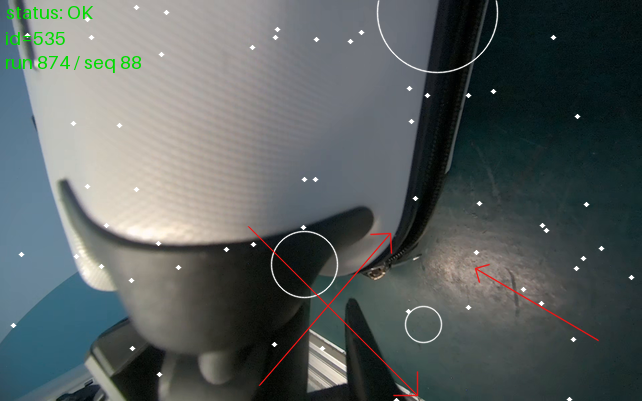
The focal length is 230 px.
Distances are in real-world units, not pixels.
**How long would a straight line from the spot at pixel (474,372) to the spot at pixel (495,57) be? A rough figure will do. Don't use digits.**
Ten inches.

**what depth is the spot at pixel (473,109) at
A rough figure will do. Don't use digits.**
Seven inches.

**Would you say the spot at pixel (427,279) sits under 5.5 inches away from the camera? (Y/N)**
N.

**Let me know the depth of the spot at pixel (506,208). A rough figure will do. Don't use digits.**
Seven inches.

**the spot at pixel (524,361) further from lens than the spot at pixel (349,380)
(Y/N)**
Y.

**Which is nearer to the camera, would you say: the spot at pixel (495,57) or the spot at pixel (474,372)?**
The spot at pixel (495,57).

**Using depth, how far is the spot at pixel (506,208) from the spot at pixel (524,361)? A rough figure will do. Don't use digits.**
Five inches.

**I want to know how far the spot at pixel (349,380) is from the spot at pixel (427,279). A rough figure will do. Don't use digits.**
Seven inches.

